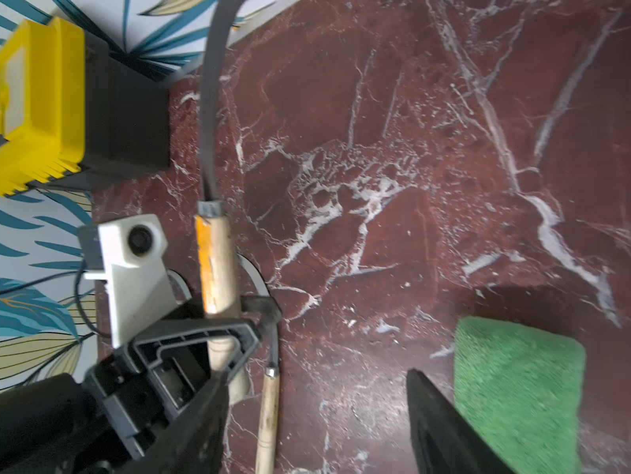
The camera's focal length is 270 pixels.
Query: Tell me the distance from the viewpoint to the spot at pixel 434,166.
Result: 0.272 metres
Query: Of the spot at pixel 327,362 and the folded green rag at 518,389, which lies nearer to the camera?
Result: the folded green rag at 518,389
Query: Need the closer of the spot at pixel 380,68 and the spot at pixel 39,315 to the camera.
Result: the spot at pixel 380,68
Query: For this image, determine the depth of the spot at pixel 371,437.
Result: 0.302 metres
